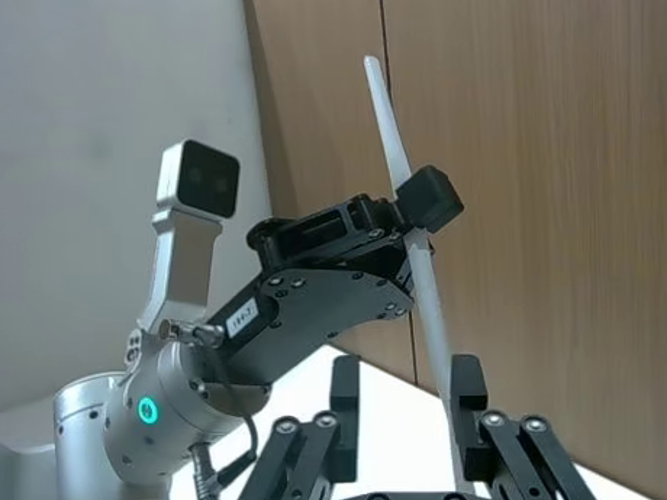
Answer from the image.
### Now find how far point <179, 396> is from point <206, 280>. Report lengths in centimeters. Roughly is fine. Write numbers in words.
nine centimetres

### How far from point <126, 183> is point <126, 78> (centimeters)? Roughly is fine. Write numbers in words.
sixteen centimetres

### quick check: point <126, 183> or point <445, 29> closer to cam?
point <445, 29>

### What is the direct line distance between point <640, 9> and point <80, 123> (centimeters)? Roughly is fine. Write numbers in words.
seventy-five centimetres

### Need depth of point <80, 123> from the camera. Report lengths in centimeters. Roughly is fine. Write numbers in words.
eighty-five centimetres

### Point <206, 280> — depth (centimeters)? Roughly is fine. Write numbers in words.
thirty-four centimetres

